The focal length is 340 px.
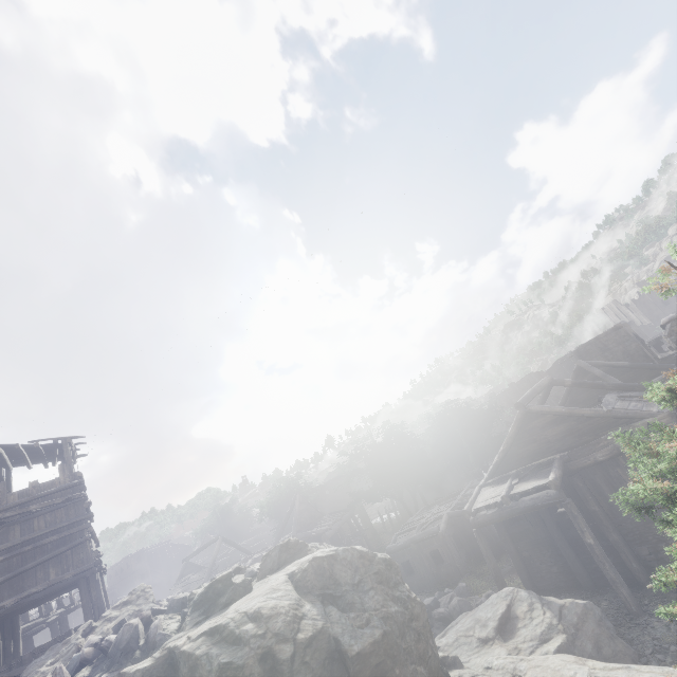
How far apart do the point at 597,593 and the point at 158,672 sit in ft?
54.2

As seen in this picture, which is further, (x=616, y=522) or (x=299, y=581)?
(x=616, y=522)

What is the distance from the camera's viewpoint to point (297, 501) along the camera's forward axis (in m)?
32.7

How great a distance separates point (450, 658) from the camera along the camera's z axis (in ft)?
33.8

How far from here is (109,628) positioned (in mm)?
10195

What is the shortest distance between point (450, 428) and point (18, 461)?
35.2 metres

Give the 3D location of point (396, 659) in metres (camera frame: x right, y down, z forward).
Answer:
(1.22, 6.79, 7.16)

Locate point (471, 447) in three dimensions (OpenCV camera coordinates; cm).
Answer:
(1364, 1125, 3478)

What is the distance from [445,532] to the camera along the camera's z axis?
22.4m

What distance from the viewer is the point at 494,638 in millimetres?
11273

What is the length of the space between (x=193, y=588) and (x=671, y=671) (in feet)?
110

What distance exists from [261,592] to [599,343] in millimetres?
37089

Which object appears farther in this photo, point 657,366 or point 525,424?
point 657,366

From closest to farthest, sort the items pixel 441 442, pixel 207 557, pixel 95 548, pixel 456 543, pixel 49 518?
1. pixel 49 518
2. pixel 95 548
3. pixel 456 543
4. pixel 441 442
5. pixel 207 557

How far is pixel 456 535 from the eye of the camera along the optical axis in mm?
23203

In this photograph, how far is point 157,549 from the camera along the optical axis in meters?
61.3

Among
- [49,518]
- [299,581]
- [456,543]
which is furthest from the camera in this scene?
[456,543]

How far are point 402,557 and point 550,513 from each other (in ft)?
38.6

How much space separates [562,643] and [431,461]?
103 ft

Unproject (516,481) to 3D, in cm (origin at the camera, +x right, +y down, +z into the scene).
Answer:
(830, 667, 1576)

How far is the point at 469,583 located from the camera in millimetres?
19812

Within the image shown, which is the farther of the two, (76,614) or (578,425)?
(76,614)

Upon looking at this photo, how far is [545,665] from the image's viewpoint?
894 centimetres
